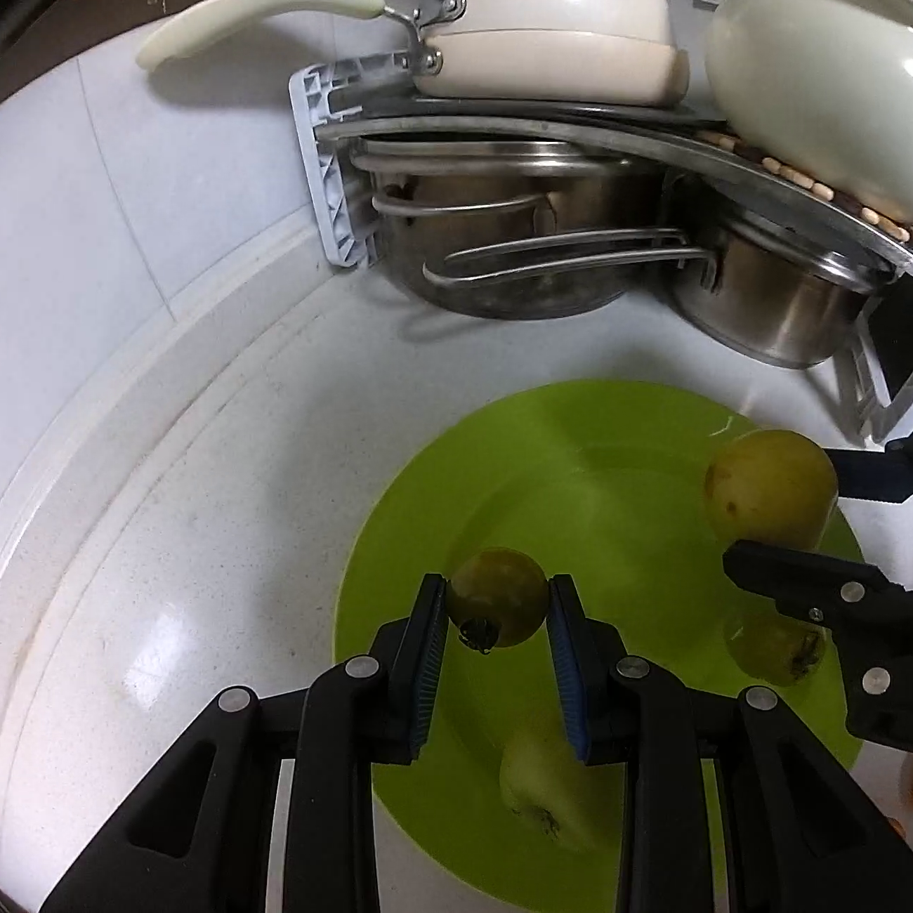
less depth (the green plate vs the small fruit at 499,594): The small fruit
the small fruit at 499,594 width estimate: 26 mm
